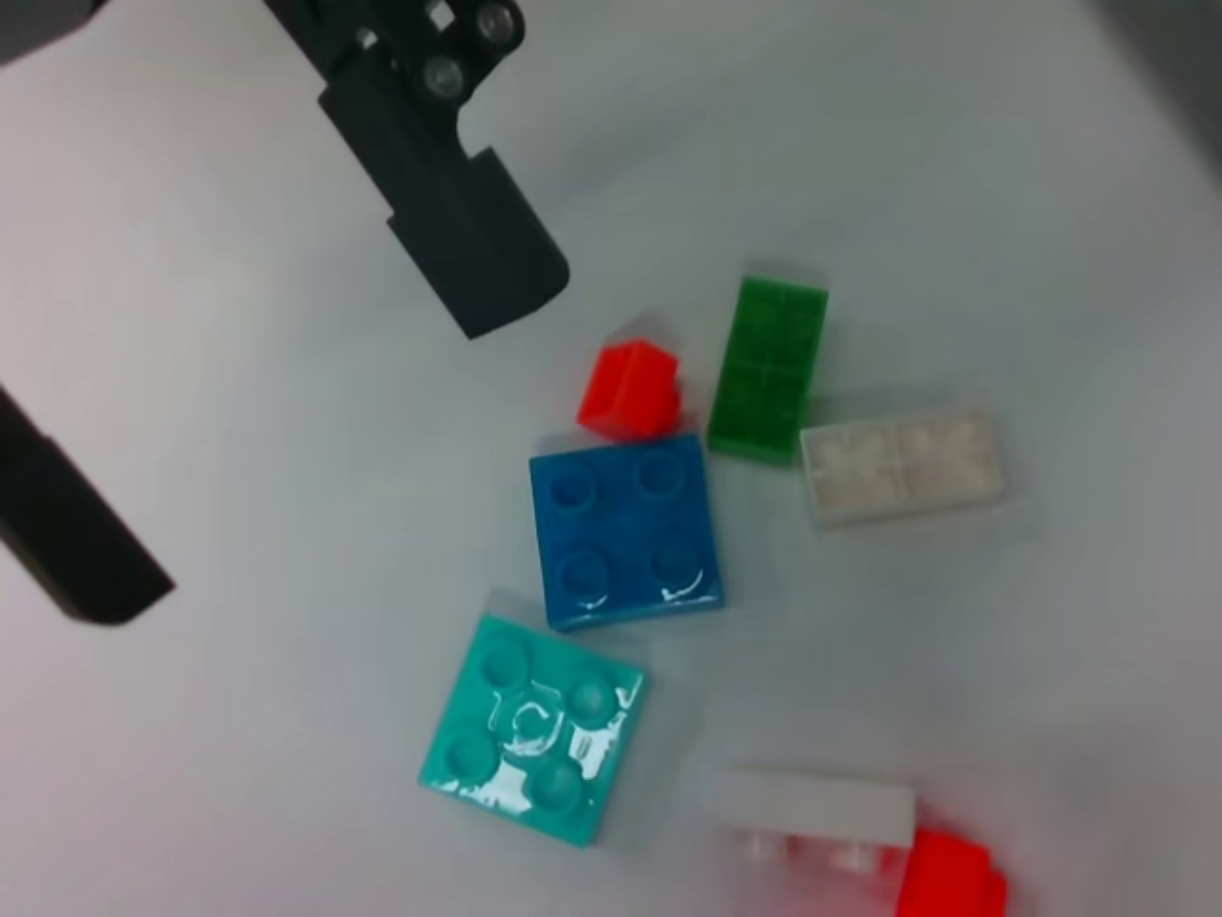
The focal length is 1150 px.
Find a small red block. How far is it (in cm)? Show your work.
Location: (631, 388)
Edge pixels: (629, 341), (629, 440)
Size in pixels = 440 − 341 = 99 px
Physical size ≈ 1.8 cm
Depth = focal length × physical size ÷ size in pixels = 1150 × 1.8 ÷ 99 = 20.9 cm
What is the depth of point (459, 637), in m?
0.21
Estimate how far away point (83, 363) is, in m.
0.23
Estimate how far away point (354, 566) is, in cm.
21.6
